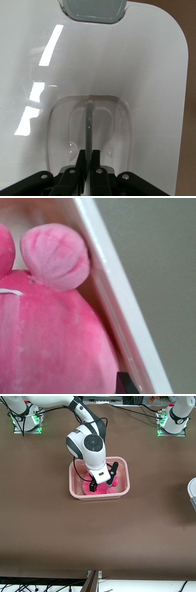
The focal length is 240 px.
1. Does the extended centerline of the gripper come within 10 mm of the toy near (21, 346)?
No.
2. Along the direction of approach, how far does the toy near (21, 346) lie ahead of the tips in millimeters? Reply in plain English.
Looks like 12 mm.
